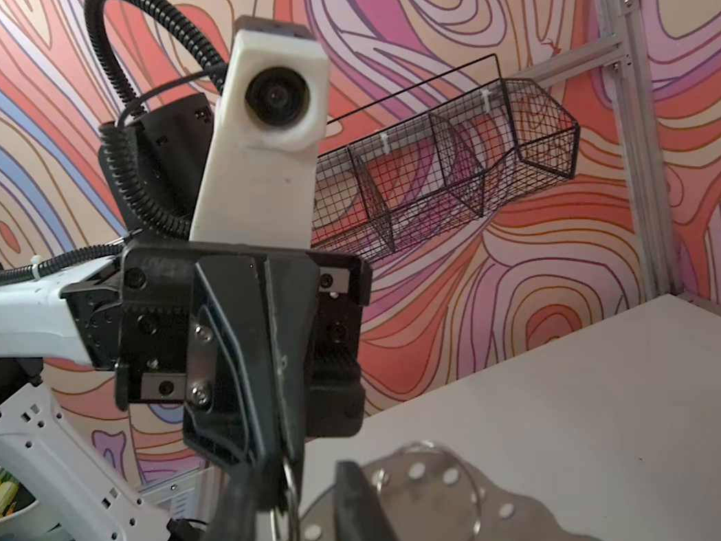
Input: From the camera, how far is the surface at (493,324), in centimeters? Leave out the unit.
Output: 83.2
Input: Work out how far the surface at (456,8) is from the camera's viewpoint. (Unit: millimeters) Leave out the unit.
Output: 665
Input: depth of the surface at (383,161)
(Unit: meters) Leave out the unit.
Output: 0.690
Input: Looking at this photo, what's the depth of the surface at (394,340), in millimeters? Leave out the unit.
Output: 802
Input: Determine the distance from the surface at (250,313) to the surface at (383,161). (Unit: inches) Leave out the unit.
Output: 22.7
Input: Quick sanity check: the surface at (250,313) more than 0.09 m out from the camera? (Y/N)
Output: Y
